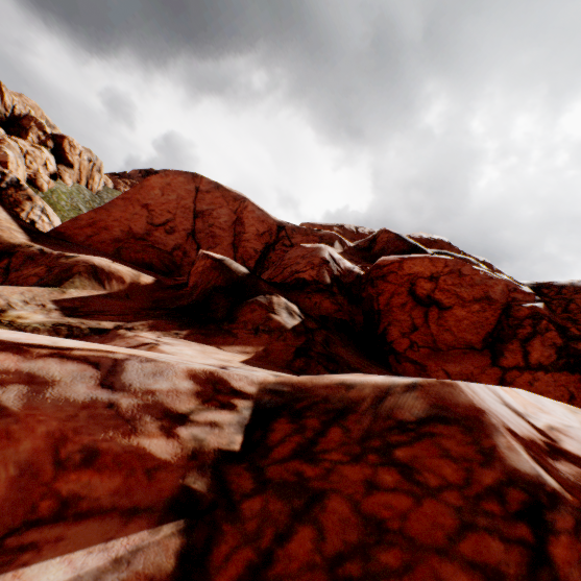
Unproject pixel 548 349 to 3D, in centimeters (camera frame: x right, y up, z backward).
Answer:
(915, -211, -1198)

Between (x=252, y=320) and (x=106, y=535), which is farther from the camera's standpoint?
(x=252, y=320)

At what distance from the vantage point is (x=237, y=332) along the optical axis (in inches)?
450

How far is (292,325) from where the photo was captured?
11.7m

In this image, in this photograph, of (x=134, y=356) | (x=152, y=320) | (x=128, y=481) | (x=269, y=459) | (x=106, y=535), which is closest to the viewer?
(x=106, y=535)

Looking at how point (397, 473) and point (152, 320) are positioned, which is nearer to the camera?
point (397, 473)

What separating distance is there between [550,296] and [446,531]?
49.9 feet

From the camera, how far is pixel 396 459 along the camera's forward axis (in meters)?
3.50

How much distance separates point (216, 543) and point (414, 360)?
10932mm

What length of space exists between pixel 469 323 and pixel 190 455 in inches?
492

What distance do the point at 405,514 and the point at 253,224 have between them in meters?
22.9

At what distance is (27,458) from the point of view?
3277 millimetres

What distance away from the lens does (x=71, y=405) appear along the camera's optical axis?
3682 millimetres

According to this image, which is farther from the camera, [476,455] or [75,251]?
[75,251]

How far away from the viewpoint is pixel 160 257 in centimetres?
2377

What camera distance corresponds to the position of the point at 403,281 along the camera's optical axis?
14.0 meters

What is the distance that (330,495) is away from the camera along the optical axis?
10.7 feet

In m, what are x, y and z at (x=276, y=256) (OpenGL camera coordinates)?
(-0.95, 2.38, -23.01)

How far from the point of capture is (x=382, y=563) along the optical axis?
8.93 ft

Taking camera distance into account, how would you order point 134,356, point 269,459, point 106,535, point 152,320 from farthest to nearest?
point 152,320 > point 134,356 > point 269,459 > point 106,535

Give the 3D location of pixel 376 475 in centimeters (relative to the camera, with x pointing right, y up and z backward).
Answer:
(86, -185, -337)

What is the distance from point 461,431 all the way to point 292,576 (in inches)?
89.4

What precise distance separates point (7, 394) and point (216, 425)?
2.25 meters
